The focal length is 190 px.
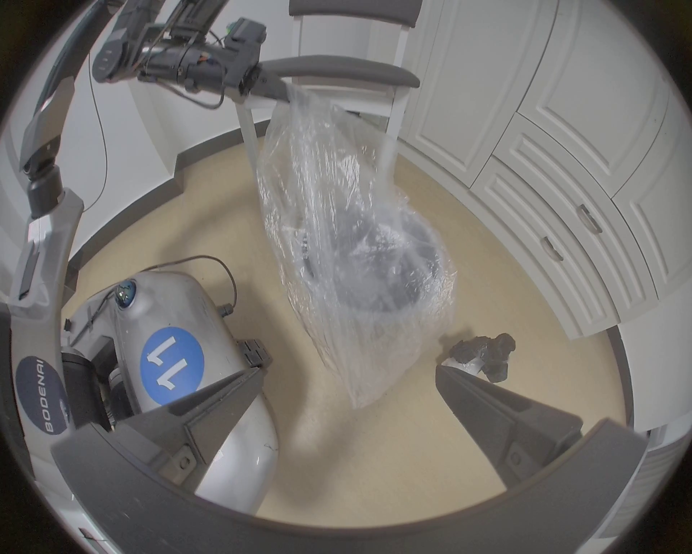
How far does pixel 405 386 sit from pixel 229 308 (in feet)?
1.43

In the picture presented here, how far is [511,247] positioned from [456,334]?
489mm

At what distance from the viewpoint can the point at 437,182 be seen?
784mm

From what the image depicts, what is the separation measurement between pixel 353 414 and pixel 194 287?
0.40 meters

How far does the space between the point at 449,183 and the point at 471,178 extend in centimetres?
12.1

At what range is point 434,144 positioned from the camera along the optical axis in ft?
2.20

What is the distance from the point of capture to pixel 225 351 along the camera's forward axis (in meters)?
0.19

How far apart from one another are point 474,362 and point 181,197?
1196 mm

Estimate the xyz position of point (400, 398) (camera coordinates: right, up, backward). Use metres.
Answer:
(0.129, -0.284, -0.386)

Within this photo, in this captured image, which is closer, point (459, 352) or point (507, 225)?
point (459, 352)

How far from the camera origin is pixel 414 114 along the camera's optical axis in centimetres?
65.6

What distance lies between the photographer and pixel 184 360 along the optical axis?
15.8cm

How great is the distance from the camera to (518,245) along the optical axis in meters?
0.58

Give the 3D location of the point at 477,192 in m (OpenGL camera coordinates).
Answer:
(0.539, 0.348, -0.632)

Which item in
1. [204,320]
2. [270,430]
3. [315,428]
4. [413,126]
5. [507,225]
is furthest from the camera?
[413,126]

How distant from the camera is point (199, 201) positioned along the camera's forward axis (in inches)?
24.39

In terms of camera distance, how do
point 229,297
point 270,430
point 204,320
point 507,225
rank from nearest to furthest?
point 270,430, point 204,320, point 229,297, point 507,225

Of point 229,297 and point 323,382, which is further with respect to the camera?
point 229,297

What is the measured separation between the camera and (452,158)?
25.33 inches

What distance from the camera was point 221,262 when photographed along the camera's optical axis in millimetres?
498

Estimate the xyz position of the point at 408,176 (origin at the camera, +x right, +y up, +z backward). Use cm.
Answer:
(28.8, 46.5, -77.8)

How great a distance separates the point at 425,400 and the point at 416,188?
779 millimetres
